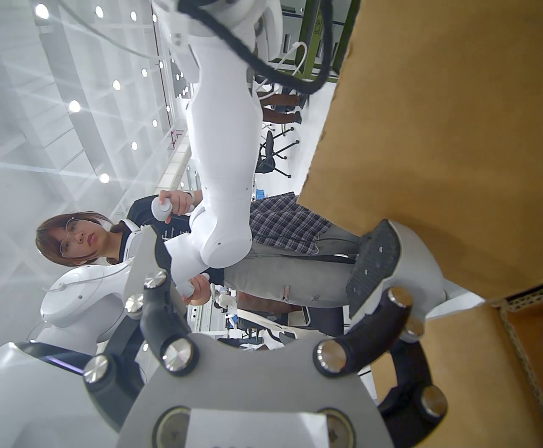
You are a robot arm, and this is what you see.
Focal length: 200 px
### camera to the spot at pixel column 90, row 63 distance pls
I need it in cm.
~367.3 centimeters.

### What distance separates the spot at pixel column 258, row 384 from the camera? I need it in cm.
~5.2 centimeters.

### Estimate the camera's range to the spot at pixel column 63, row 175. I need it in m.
~3.600 meters.

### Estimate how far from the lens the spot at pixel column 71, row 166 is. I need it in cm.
~369.5 centimeters.

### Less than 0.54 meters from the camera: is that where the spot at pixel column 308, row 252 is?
No.

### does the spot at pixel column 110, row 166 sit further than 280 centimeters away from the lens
Yes.

